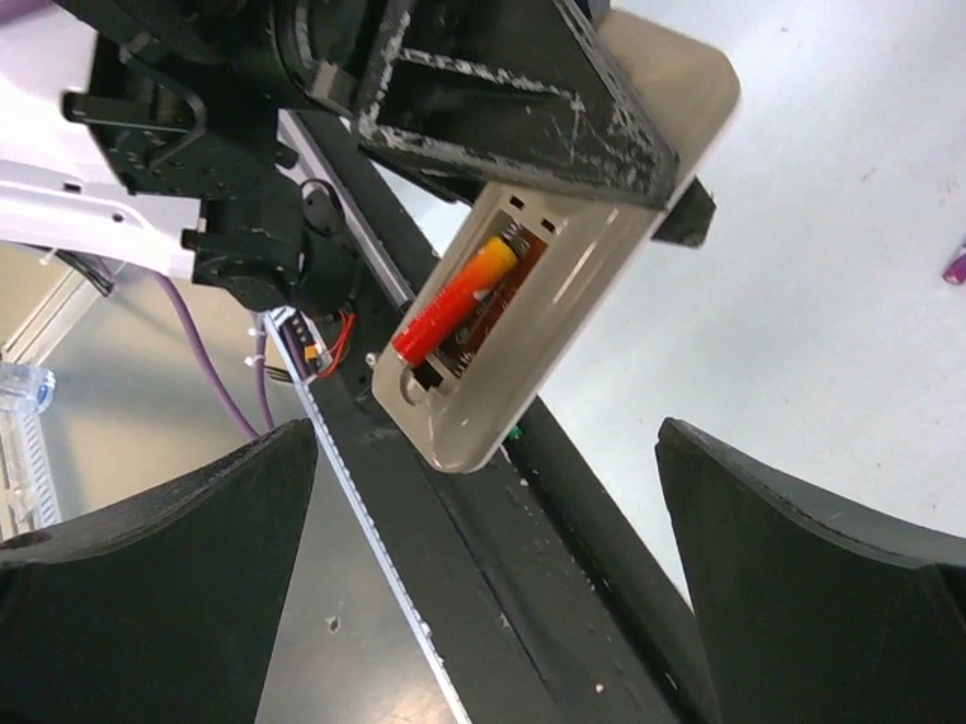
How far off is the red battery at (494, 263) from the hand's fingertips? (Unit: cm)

4.8 centimetres

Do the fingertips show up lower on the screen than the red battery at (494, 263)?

yes

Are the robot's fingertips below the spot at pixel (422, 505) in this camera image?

no

